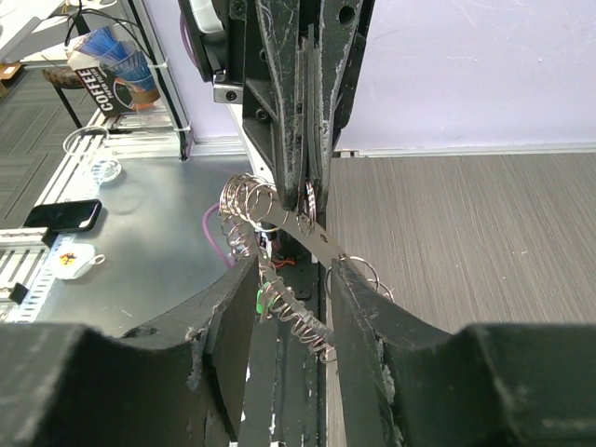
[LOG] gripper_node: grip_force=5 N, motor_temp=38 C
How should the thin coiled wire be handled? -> Grip it gently and avoid pulling hard, so the coils don't get stretched, bent or tangled.
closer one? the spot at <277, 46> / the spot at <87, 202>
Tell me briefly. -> Should be the spot at <277, 46>.
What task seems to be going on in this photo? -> A robot gripper seems to be handling a loose coil of thin wire.
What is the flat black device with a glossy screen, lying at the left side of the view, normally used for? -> Making calls and using apps
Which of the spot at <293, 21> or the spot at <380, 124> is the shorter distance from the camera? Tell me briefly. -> Going with the spot at <293, 21>.
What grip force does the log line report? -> The log line reports a grip force of 5 N.
